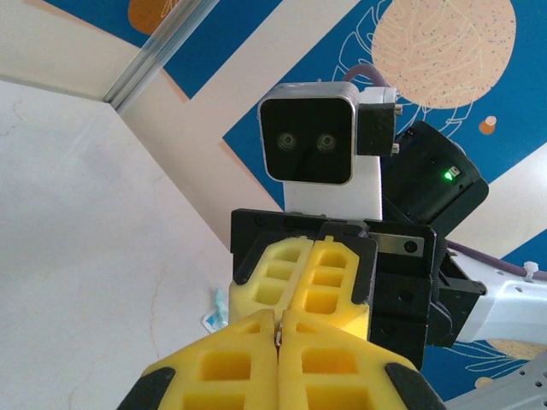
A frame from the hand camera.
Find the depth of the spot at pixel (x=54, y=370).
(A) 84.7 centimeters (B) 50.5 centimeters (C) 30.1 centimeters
(C)
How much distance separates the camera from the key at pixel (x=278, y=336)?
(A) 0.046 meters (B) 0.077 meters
(B)
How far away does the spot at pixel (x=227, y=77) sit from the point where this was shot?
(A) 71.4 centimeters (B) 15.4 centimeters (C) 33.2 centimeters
(A)
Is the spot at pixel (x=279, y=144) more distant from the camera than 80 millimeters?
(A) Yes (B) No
(A)
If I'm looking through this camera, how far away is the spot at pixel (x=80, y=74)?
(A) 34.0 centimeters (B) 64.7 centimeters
(B)
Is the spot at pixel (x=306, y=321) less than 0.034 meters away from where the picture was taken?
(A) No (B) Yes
(A)
